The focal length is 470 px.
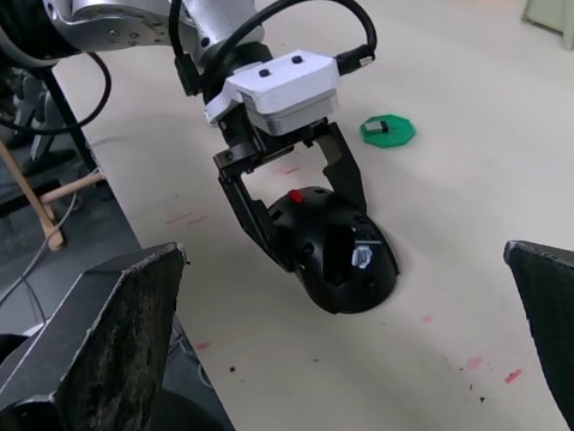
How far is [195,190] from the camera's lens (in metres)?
0.384

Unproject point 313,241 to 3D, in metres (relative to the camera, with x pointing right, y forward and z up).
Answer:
(0.016, 0.286, -0.016)

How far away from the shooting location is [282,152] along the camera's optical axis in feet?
0.944

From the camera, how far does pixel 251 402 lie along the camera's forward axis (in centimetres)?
24.3

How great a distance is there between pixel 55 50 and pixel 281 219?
201 mm

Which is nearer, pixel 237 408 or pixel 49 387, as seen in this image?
pixel 49 387

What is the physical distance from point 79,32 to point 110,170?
0.471ft

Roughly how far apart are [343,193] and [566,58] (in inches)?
13.14

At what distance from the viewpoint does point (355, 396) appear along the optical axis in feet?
0.781

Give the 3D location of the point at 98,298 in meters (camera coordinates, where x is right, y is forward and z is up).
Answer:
(-0.028, 0.068, -0.012)

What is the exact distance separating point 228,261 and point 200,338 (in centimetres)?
6.1

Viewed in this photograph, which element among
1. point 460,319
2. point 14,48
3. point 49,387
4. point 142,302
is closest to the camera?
point 49,387

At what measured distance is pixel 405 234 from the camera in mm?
320

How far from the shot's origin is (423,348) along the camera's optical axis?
254 mm

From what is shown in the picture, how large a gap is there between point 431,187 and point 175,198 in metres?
0.204

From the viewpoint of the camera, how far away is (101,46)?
12.41 inches

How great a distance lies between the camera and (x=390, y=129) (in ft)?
1.337

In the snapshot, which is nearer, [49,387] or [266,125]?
[49,387]

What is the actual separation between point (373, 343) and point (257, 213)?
0.103 metres

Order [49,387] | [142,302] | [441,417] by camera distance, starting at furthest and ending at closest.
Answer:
[441,417], [142,302], [49,387]

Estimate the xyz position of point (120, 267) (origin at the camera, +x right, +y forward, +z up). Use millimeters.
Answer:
(-28, 77, -9)

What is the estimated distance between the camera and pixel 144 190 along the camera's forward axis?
0.392 meters
